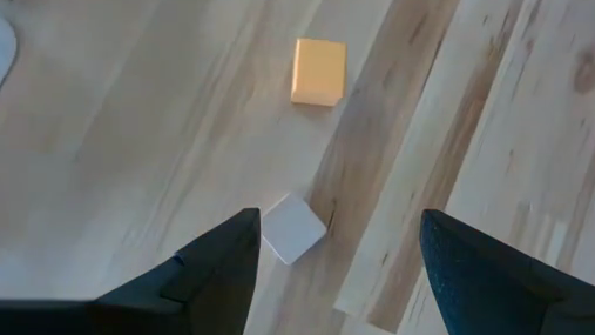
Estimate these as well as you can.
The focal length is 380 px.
Input: For the TCP to reach the pale cube, what translation is needed in the TCP frame?
Options: right 22 mm, down 48 mm and forward 82 mm | right 22 mm, up 48 mm and forward 82 mm | left 22 mm, up 48 mm and forward 82 mm | left 22 mm, down 48 mm and forward 82 mm
Output: left 22 mm, down 48 mm and forward 82 mm
